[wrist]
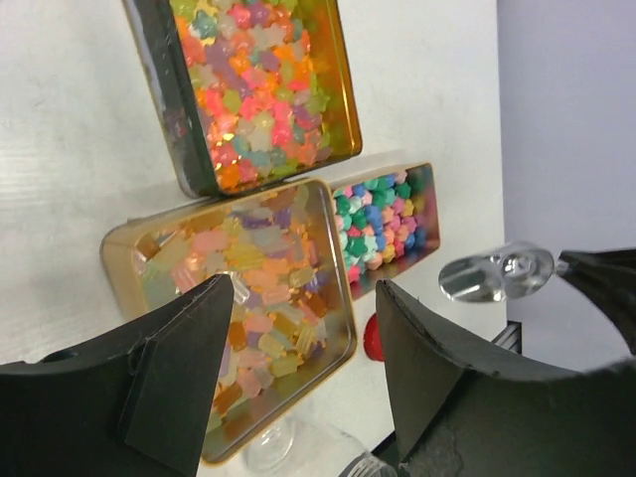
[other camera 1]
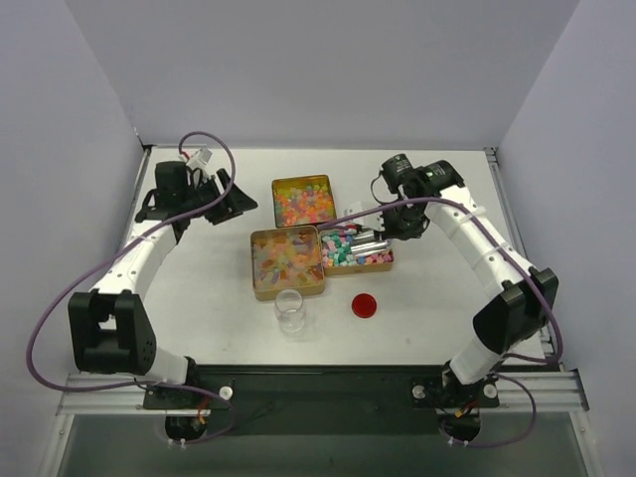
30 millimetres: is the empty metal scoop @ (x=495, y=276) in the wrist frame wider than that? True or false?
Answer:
true
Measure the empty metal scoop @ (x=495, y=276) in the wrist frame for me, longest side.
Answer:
112 millimetres
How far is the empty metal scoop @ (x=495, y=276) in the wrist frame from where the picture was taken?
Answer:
385 millimetres
